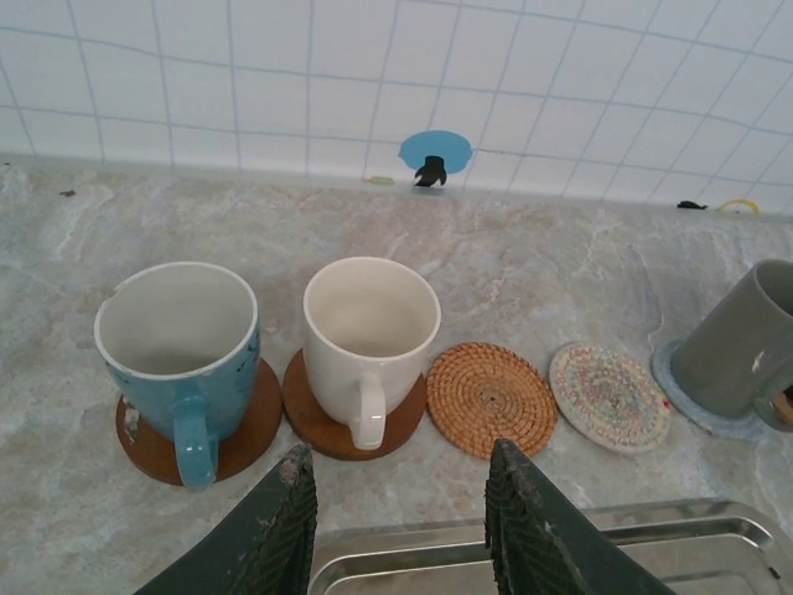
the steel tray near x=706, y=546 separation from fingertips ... 35 cm
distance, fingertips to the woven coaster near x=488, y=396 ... 31 cm
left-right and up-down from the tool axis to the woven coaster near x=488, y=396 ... Right by 7 cm / down by 17 cm
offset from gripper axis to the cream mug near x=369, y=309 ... Left by 2 cm / down by 9 cm
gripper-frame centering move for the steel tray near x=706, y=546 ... Right by 22 cm / down by 24 cm
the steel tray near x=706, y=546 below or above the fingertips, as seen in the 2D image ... Below
